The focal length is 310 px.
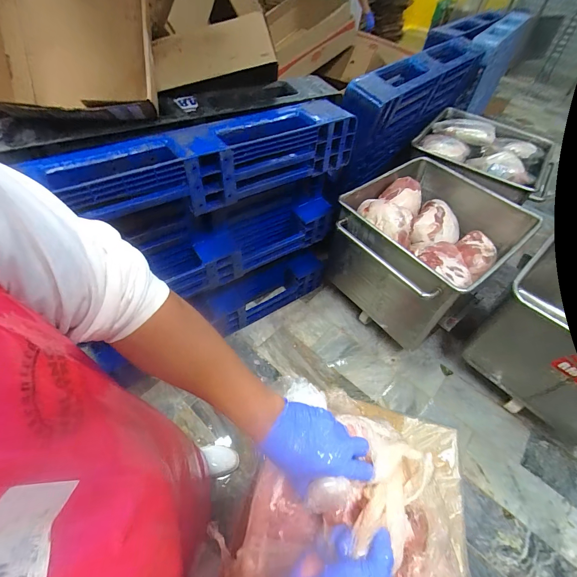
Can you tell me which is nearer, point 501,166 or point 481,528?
point 481,528

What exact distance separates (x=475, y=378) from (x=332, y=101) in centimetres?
137.2

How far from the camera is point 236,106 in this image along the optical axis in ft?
3.386

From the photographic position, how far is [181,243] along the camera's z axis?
3.834ft

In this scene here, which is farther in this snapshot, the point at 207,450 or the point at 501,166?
the point at 501,166

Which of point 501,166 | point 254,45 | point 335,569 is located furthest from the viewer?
point 501,166

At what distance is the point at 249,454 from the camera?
1257 millimetres

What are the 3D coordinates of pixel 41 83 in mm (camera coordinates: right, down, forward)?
(-923, -765, 1151)

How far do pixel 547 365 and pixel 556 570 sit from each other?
0.686 metres

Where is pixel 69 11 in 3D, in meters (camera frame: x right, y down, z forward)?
(-0.713, -0.903, 1.004)

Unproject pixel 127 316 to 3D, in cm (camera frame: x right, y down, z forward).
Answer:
(-15.4, 2.7, 29.4)

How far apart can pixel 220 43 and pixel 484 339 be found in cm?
147.2

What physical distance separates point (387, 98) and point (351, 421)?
45.64 inches

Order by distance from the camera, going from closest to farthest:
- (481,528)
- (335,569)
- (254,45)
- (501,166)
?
1. (335,569)
2. (254,45)
3. (481,528)
4. (501,166)

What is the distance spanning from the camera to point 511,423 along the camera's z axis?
133.4cm

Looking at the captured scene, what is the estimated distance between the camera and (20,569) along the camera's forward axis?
0.155 metres

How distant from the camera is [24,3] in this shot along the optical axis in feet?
3.280

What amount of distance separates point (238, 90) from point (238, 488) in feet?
4.890

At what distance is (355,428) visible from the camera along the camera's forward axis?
1.535 feet

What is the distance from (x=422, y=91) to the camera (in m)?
1.301

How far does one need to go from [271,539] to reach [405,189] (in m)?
1.316

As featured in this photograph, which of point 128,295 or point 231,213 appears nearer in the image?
point 128,295

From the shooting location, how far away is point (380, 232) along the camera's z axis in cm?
117.0
